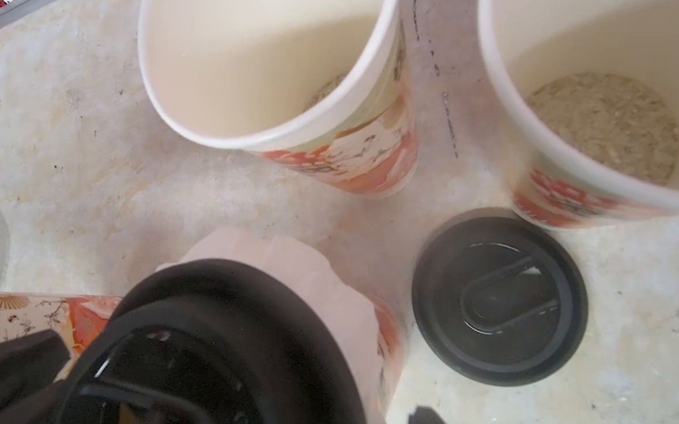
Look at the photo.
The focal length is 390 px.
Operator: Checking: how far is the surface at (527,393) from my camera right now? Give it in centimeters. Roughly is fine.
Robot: 23 cm
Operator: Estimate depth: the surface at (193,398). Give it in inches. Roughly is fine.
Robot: 3 in
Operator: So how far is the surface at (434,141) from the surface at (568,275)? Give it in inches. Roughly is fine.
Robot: 4 in
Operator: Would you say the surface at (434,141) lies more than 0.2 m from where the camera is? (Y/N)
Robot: Y
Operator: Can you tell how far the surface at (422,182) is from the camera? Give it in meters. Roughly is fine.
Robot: 0.27 m
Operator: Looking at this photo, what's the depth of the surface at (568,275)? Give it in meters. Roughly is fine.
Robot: 0.23 m
